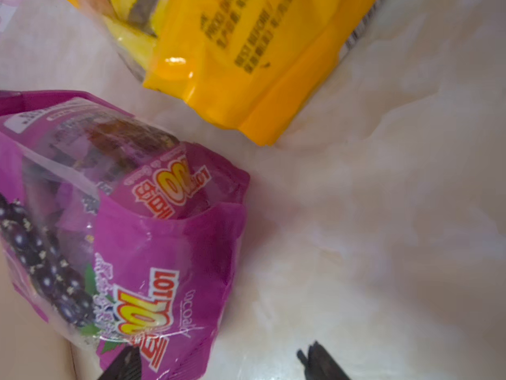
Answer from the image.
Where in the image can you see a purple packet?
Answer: [128, 231]
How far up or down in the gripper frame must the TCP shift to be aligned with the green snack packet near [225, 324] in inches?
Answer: No green snack packet visible
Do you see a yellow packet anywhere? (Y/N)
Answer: Y
